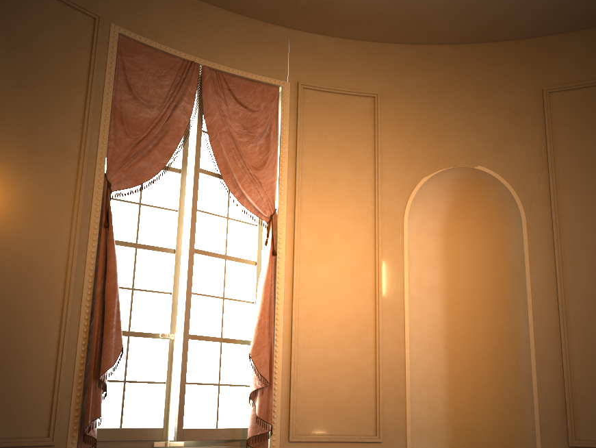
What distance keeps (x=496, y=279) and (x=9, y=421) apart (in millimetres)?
3704

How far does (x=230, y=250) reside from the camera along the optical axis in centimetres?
463

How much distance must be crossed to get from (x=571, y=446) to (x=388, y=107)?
117 inches

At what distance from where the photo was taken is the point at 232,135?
4.71m

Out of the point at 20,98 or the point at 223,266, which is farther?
the point at 223,266

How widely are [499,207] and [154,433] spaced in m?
3.24

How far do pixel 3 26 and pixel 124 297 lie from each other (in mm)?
1816

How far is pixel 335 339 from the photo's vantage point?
4.51 metres

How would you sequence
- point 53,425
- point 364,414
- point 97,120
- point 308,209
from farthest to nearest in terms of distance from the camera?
point 308,209 → point 364,414 → point 97,120 → point 53,425

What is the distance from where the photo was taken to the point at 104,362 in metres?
3.61

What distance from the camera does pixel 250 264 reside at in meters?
4.71

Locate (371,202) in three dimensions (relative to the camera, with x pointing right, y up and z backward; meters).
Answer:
(0.59, 0.17, -4.88)

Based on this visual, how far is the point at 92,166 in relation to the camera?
401 centimetres

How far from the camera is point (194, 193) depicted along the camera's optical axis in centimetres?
451

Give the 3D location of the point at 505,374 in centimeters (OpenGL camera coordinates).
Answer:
(166, -120, -474)

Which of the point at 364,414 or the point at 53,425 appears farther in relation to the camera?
the point at 364,414

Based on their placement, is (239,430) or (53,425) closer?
(53,425)

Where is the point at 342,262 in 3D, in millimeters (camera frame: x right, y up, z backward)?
(346, -296, -4697)

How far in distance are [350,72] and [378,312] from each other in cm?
203

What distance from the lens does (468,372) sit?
193 inches

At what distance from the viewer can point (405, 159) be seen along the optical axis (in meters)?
5.01

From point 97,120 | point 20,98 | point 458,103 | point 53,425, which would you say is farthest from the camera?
point 458,103

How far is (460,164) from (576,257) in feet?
3.79
